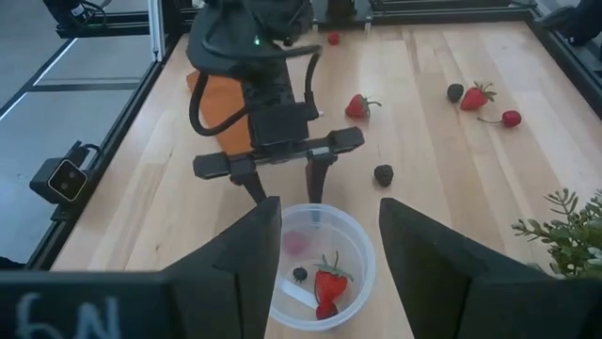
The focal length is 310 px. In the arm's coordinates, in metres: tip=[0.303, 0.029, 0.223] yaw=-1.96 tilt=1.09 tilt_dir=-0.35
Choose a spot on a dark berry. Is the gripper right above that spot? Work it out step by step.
Dark berry: at (383, 170)
Going straight down, the gripper lands at: (331, 331)
Gap right in the picture ≈ 0.077 m
Gap up in the picture ≈ 0.197 m
Picture right, in the arm's axes = (cos(yaw), sin(yaw)) = (cos(-1.96), sin(-1.96)) = (-0.379, -0.925)
Picture up, in the arm's axes = (-sin(yaw), cos(yaw)) = (0.925, -0.379)
Move = gap right × picture right + gap up × picture up = 0.077 × (-0.379, -0.925) + 0.197 × (0.925, -0.379) = (0.153, -0.146) m
New position = tip + move = (0.303, 0.029) + (0.153, -0.146) = (0.456, -0.117) m
Distance to move = √(0.153² + (-0.146)²) = 0.211 m
Lined up (within 0.02 m)? 0.211 ≥ 0.02, so no
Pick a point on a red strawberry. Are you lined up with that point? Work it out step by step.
Red strawberry: at (477, 97)
Going straight down, the gripper lands at: (331, 331)
Gap right in the picture ≈ 0.234 m
Gap up in the picture ≈ 0.320 m
Picture right, in the arm's axes = (cos(yaw), sin(yaw)) = (cos(-1.96), sin(-1.96)) = (-0.379, -0.925)
Picture up, in the arm's axes = (-sin(yaw), cos(yaw)) = (0.925, -0.379)
Move = gap right × picture right + gap up × picture up = 0.234 × (-0.379, -0.925) + 0.320 × (0.925, -0.379) = (0.207, -0.338) m
New position = tip + move = (0.303, 0.029) + (0.207, -0.338) = (0.510, -0.309) m
Distance to move = √(0.207² + (-0.338)²) = 0.396 m
Lined up (within 0.02 m)? 0.396 ≥ 0.02, so no
